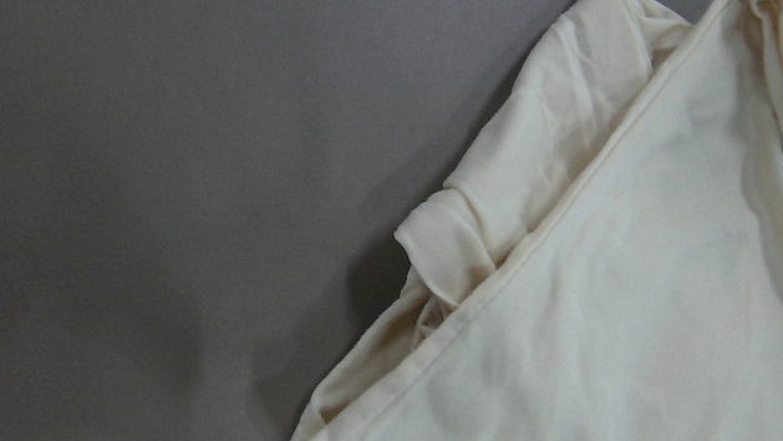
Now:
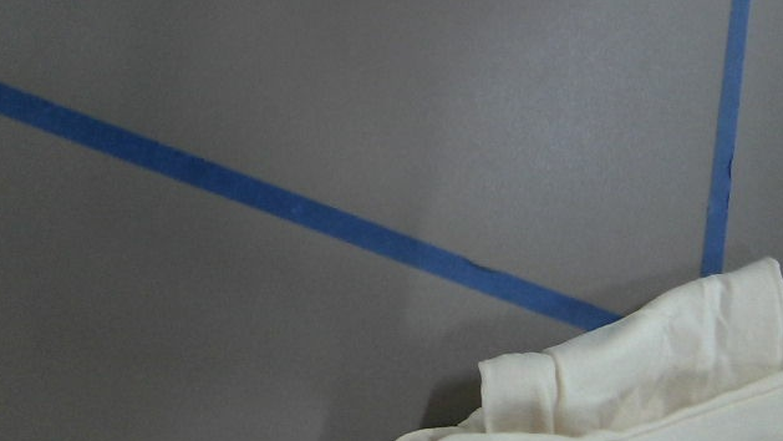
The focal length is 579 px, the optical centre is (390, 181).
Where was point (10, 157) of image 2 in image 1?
out of view
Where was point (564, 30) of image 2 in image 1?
out of view
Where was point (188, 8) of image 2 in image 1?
out of view
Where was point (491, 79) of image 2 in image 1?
out of view
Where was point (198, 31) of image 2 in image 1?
out of view
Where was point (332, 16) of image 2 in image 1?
out of view
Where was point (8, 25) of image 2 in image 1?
out of view
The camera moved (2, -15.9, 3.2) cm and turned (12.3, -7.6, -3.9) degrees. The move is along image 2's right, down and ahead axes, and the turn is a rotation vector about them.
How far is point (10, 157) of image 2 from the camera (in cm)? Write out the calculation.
Match in image 1: out of view, so can't triangulate
Depth by eye: about 18.9 cm
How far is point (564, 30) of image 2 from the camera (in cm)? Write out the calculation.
Match in image 1: out of view, so can't triangulate
Depth by eye: about 25.0 cm
